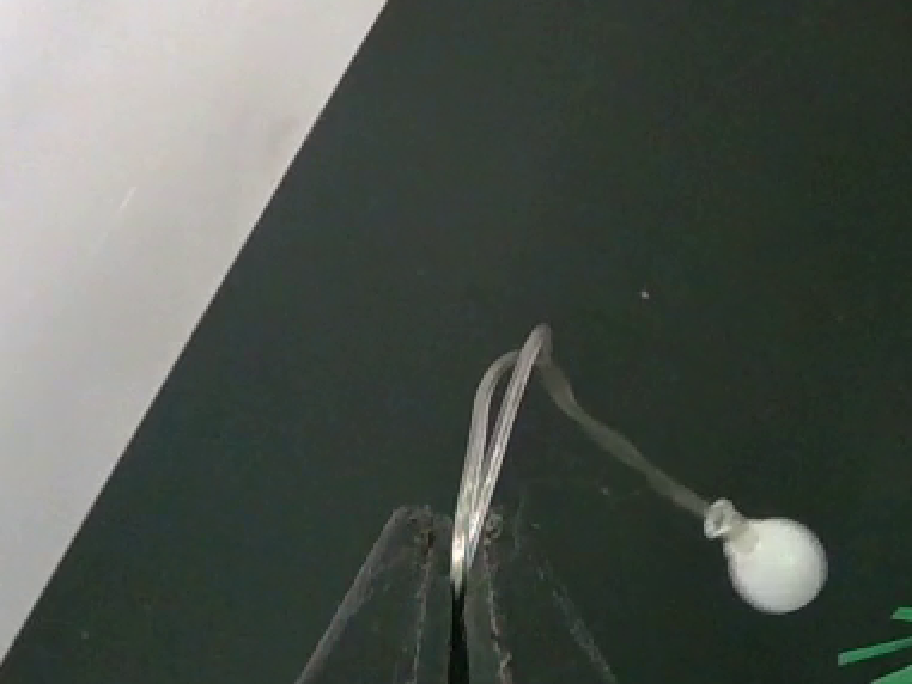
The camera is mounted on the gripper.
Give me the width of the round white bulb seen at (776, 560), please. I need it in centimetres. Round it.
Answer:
~3 cm
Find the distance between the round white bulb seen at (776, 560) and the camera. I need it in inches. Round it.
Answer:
~13 in
